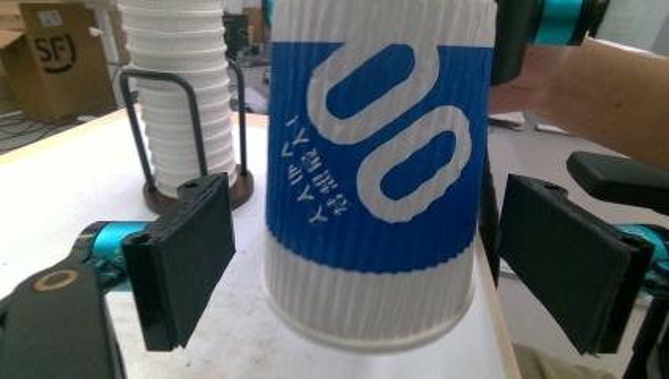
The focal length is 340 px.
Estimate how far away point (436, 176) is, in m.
0.079
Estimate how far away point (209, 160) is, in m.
0.309
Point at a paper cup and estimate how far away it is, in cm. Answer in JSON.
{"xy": [382, 75], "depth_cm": 7.2}
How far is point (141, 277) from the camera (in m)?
0.064
